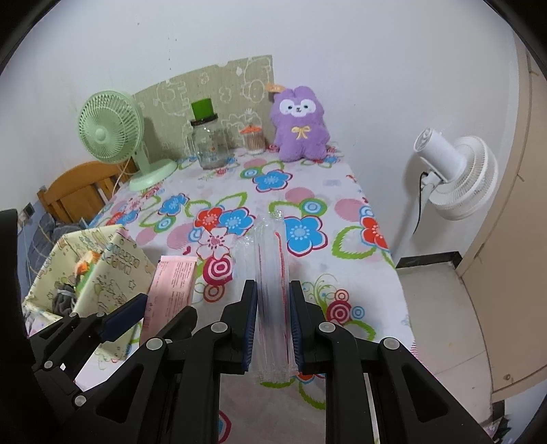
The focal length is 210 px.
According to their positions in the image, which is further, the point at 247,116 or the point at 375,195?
the point at 375,195

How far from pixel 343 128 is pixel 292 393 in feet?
2.120

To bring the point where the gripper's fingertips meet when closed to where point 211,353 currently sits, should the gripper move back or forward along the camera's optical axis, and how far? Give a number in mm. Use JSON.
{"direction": "back", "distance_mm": 66}

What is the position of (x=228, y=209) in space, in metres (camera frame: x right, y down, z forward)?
(-0.079, -0.044, 0.374)

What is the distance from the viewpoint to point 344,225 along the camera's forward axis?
12.15 inches

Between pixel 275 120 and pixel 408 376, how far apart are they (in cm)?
54.7

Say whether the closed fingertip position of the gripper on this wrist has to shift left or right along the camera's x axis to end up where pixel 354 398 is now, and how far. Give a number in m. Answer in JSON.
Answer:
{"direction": "right", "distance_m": 0.022}

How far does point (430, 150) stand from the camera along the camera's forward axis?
0.406 m

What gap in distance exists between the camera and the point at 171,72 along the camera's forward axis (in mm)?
436

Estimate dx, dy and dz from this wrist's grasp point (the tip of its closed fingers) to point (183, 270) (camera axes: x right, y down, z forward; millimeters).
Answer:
(-74, -6, 32)

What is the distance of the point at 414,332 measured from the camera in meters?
0.756

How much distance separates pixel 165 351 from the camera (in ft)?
0.204

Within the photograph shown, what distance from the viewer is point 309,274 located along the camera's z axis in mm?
254

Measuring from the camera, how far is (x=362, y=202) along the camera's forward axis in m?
0.346

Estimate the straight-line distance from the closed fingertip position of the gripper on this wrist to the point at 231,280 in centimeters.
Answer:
14.4

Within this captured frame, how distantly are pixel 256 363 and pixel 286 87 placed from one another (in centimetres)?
61.4

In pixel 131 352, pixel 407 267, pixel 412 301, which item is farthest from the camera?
pixel 407 267

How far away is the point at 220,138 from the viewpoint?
486 millimetres

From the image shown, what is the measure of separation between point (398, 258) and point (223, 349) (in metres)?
0.873

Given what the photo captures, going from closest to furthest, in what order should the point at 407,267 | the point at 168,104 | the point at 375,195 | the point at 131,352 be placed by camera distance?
the point at 131,352
the point at 168,104
the point at 375,195
the point at 407,267

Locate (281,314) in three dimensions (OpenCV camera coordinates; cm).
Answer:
(0.6, 4.7, 11.7)

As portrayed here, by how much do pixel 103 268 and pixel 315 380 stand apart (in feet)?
0.823

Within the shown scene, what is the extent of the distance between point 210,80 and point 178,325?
0.623 metres

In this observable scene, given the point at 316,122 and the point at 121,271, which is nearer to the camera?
the point at 121,271

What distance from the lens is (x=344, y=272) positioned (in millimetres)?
248

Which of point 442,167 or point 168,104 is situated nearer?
point 442,167

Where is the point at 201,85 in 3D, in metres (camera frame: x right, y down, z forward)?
(-0.204, -0.434, 0.477)
